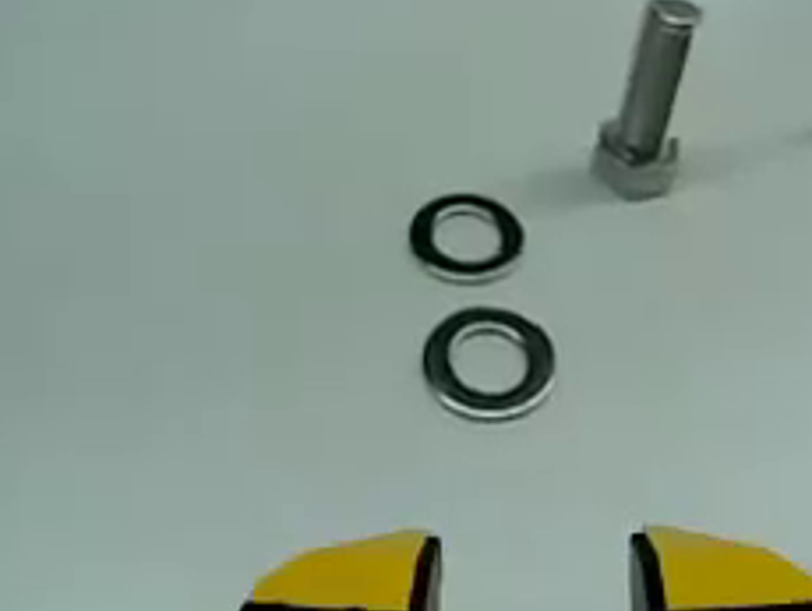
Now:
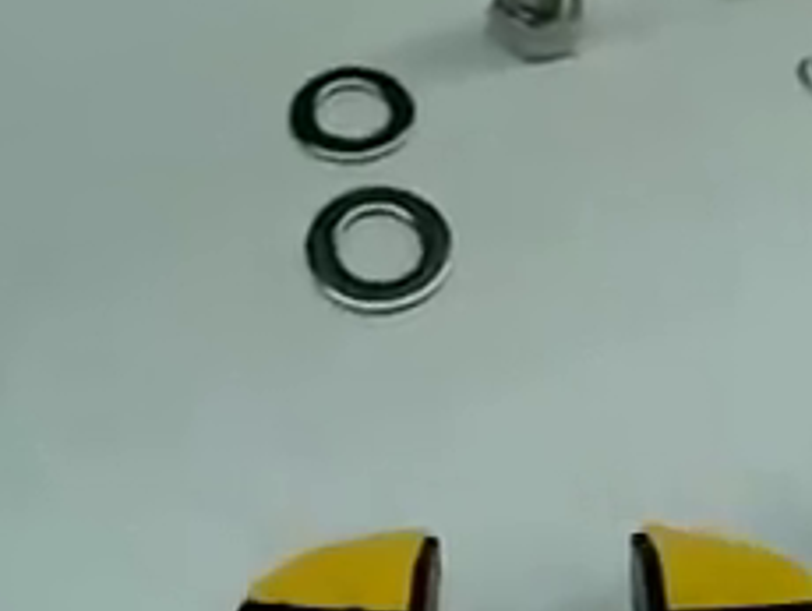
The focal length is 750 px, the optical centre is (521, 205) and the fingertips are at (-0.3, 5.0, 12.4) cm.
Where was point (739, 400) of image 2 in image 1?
[807, 511]
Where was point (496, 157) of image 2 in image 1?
[599, 286]
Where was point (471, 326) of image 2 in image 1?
[573, 437]
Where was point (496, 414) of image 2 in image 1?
[590, 517]
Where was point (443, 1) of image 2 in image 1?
[549, 136]
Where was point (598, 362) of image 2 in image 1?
[683, 475]
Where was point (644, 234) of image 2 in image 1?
[728, 363]
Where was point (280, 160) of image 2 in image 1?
[397, 276]
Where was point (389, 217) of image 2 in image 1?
[500, 336]
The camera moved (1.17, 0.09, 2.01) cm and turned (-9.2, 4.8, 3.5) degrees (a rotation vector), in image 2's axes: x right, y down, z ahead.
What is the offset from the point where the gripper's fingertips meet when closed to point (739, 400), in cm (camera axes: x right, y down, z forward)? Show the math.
Match in image 1: (807, 511)
Lens distortion: too large to triangulate
Depth by eye ≈ 17.5 cm
Right of the camera ≈ 5.4 cm
Down from the camera ≈ 4.8 cm
From the fingertips = (right, down, depth) − fingertips = (5.4, 4.8, 17.5) − (-0.3, 5.0, 12.4) = (5.7, -0.2, 5.1) cm
Is that point where the fingertips would close? no
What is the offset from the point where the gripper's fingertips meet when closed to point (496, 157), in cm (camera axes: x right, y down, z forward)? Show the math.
Match in image 1: (599, 286)
Lens distortion: small
Corrected for the turn = (599, 286) rotated by (9.2, -4.8, -3.5) degrees = (537, 162)
Disparity in x = 537 − 496 = 41 px
Pixels from centre = 537 − 521 = 16 px
Depth = (focal length × move right − pixels from centre × move ahead) ÷ disparity = (750 × 1.17 − 16 × 2.01) ÷ 41 = (877.5 − 32.16) ÷ 41 = 845.34 ÷ 41 = 20.6 cm
Right of the camera = (x − centre x) × depth ÷ focal length = (496 − 521) × 20.6 ÷ 750 = -0.7 cm
Down from the camera = (y − centre y) × depth ÷ focal length = (157 − 205) × 20.6 ÷ 750 = -1.3 cm
From the fingertips = (right, down, depth) − fingertips = (-0.7, -1.3, 20.6) − (-0.3, 5.0, 12.4) = (-0.4, -6.3, 8.2) cm
Is that point where the fingertips would close? no
